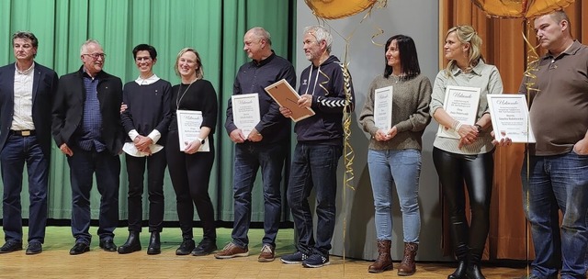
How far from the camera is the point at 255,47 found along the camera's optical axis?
4.26m

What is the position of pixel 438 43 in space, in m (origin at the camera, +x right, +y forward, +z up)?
(1.04, 4.14, 0.69)

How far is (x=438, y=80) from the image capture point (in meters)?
3.66

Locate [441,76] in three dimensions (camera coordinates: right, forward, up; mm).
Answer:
(935, 3660, 399)

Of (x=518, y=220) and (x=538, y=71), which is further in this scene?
(x=518, y=220)

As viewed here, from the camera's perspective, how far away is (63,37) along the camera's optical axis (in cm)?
619

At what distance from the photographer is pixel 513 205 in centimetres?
402

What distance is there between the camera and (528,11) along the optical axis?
10.3 ft

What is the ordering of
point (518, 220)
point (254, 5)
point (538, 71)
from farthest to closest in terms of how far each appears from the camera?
point (254, 5)
point (518, 220)
point (538, 71)

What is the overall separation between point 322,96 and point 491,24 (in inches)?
52.4

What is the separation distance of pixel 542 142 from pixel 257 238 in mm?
3014

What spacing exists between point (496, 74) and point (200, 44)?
11.5ft

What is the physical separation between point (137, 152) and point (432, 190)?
224 cm

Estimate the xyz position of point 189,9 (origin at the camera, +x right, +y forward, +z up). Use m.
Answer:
(-1.11, 6.17, 1.39)

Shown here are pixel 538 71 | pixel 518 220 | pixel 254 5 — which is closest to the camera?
pixel 538 71

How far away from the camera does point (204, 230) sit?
452 centimetres

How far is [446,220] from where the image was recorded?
403 centimetres

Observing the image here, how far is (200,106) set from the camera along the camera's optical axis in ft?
14.6

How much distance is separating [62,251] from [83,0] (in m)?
2.91

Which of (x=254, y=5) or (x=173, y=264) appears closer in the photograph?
(x=173, y=264)

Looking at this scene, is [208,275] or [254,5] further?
[254,5]

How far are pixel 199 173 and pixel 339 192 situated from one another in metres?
1.06

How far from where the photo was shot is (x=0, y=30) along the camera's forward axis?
6.19 metres
